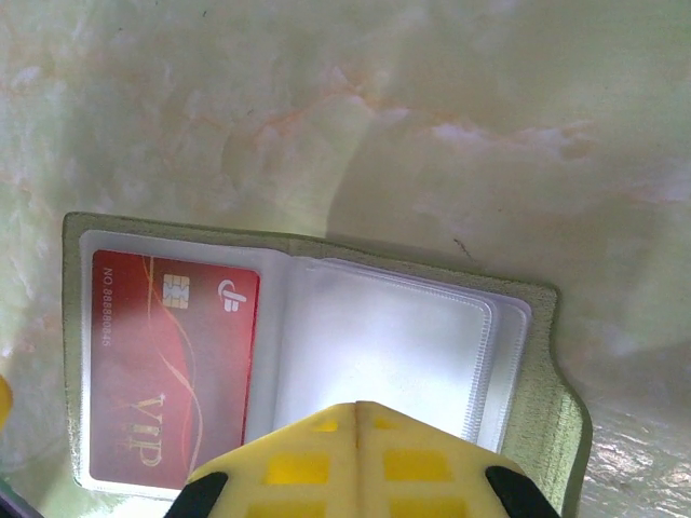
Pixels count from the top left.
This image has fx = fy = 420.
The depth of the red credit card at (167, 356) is 142 mm.
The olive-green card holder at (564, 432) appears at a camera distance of 114 mm.
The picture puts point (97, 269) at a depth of 136 mm.
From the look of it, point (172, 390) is 144 mm from the camera.
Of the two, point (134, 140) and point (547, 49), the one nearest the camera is point (547, 49).
